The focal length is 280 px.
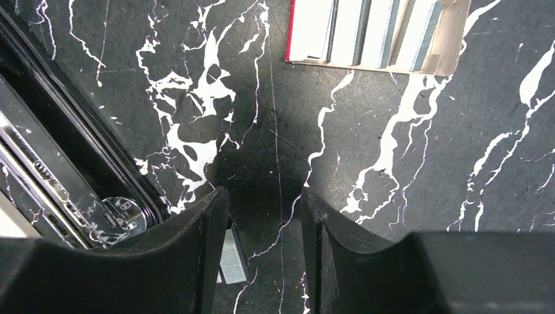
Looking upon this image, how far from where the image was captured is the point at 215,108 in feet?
0.477

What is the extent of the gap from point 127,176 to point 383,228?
0.145 meters

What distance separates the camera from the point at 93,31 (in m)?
0.135

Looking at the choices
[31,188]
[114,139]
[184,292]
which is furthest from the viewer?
[114,139]

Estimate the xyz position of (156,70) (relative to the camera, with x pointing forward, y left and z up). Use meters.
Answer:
(0.140, 0.060, 0.044)

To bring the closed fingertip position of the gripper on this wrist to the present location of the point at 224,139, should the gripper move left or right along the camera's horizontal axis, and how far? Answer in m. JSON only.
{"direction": "left", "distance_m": 0.020}

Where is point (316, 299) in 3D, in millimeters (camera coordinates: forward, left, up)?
(96, -13, -48)

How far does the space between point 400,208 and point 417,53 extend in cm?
8.2

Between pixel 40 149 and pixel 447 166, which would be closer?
pixel 40 149

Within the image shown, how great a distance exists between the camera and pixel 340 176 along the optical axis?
0.509 ft

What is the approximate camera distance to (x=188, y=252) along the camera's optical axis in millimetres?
82

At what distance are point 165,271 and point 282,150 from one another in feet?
0.316

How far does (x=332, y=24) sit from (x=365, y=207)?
97mm

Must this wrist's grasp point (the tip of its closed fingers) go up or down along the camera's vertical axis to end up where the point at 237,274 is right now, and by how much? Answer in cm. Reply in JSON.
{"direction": "down", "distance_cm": 4.9}

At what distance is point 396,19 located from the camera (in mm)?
126

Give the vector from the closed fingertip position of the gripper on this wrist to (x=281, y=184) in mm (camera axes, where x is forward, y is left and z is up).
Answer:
(8, -10, 4)

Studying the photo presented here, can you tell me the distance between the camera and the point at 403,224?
16.3 centimetres

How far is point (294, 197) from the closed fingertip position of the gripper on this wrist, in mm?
20

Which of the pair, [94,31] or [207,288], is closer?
[207,288]

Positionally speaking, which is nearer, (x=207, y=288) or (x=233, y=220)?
(x=207, y=288)

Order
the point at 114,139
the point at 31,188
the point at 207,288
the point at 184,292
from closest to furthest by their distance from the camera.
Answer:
the point at 184,292 < the point at 207,288 < the point at 31,188 < the point at 114,139

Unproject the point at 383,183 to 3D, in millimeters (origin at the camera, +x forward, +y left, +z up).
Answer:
(156, -58, -13)

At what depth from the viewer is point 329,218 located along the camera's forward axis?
98 millimetres

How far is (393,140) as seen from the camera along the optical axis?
0.490ft

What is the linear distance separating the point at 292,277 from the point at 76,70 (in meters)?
0.164

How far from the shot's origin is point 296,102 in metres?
0.144
